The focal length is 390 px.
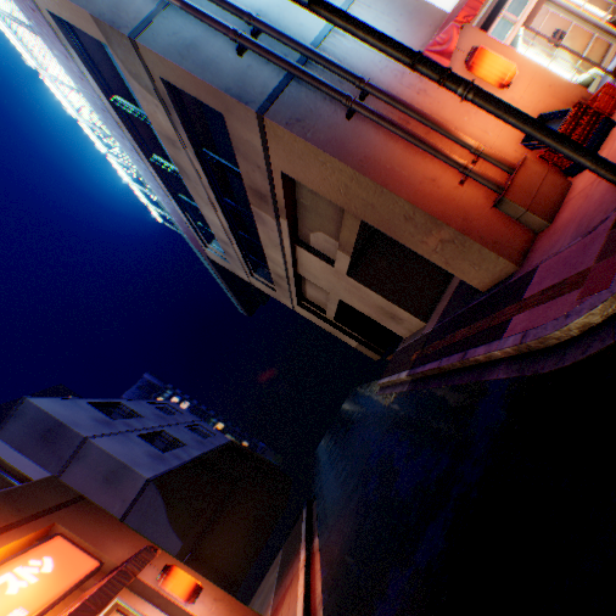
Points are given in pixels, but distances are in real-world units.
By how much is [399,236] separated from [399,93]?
2852 millimetres

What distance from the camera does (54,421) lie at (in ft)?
53.0

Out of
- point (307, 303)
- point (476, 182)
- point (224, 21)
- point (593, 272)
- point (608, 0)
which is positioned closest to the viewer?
point (593, 272)

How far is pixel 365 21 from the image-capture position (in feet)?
27.1

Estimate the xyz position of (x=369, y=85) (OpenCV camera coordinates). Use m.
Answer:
(1.20, -4.22, 7.44)

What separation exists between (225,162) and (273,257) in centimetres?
452

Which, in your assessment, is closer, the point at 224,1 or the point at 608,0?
the point at 224,1

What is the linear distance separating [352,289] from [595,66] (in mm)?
9138

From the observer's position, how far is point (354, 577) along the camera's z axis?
6469 millimetres

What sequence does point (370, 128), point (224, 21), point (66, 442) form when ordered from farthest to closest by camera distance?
point (66, 442) → point (224, 21) → point (370, 128)

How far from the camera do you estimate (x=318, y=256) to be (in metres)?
13.8

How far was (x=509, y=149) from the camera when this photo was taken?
7.53 meters

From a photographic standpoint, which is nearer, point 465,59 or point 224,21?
point 465,59

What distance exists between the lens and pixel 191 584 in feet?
28.2

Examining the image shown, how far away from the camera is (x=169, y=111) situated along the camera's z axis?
9.94m

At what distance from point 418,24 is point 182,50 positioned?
4908 millimetres

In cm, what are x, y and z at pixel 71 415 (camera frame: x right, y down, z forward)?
(-989, 457, 1724)

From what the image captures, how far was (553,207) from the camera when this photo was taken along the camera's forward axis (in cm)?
675

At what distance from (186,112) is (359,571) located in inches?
422

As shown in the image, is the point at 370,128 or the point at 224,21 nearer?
the point at 370,128

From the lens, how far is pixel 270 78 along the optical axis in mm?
7903

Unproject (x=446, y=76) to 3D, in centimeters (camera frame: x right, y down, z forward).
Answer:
(179, -298, 495)

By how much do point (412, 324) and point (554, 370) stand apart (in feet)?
32.5
